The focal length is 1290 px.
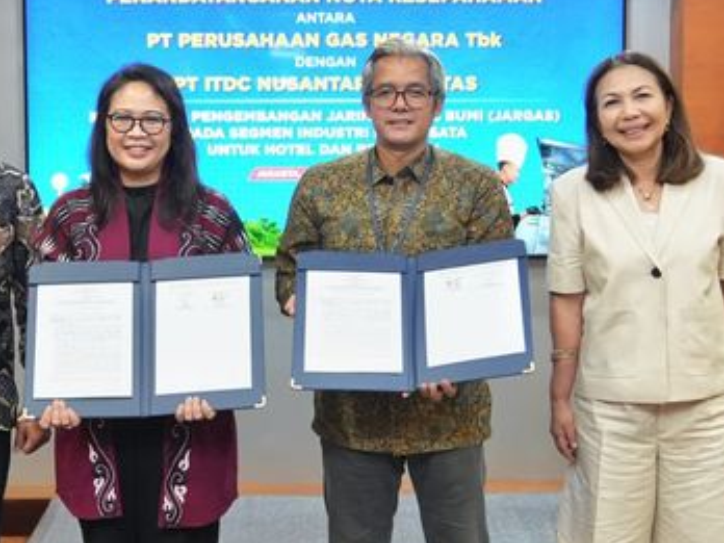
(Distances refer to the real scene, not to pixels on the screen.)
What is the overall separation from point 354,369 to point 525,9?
97.5 inches

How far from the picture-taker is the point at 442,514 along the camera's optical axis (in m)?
2.64

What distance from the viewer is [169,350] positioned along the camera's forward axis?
2463 millimetres

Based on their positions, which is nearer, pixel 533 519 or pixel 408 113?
pixel 408 113

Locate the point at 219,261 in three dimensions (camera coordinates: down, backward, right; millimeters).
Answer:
(-20, -2479, -275)

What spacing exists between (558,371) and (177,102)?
0.96m

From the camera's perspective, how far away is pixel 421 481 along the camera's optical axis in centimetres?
266

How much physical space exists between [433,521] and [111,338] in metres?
0.77

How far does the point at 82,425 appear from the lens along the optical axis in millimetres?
2535

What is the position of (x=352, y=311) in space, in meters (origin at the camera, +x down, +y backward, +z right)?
(0.08, -2.50, -0.02)

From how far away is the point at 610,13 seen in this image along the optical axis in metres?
4.64

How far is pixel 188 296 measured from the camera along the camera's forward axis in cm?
248

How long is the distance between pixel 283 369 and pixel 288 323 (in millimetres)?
167

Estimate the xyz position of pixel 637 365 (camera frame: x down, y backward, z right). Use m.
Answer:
(0.18, -2.57, 0.54)

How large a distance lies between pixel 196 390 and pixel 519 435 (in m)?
2.47

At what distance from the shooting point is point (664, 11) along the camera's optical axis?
468 centimetres

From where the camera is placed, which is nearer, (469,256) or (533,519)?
(469,256)

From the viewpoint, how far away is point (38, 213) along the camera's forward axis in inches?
105

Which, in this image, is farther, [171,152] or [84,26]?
[84,26]

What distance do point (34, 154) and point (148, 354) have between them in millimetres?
2301

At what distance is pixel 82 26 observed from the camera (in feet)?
14.9
